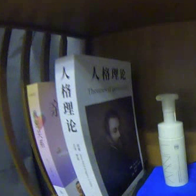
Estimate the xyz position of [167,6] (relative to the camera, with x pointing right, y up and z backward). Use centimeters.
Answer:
(9.3, 18.4, -29.3)

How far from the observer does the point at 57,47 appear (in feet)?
1.270

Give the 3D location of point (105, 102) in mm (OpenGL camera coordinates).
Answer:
(11, -7, -290)

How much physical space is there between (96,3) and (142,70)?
19.8cm

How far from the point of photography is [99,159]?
0.850 feet

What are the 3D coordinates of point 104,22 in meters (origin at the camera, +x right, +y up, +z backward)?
(-0.007, 0.172, -0.373)

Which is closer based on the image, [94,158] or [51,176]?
[94,158]

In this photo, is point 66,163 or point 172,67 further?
point 172,67

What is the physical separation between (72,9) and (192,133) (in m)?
0.361

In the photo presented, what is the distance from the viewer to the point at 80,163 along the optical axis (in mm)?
250

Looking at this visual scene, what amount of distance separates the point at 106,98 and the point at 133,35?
0.673 ft

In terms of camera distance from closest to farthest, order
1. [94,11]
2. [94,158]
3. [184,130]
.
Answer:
[94,158]
[94,11]
[184,130]

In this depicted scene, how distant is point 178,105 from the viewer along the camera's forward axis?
366 millimetres

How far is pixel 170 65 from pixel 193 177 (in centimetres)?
25.4

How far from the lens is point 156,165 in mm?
391

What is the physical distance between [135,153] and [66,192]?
158 millimetres

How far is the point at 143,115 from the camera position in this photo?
1.339 ft

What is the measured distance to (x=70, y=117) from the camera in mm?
247

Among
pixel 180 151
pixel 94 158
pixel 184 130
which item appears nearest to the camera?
pixel 94 158

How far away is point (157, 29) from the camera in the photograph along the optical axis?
0.384m

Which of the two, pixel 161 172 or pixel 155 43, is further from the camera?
pixel 155 43

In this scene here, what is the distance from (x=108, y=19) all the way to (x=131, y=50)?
10.1 centimetres

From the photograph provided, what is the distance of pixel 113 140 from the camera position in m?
0.296
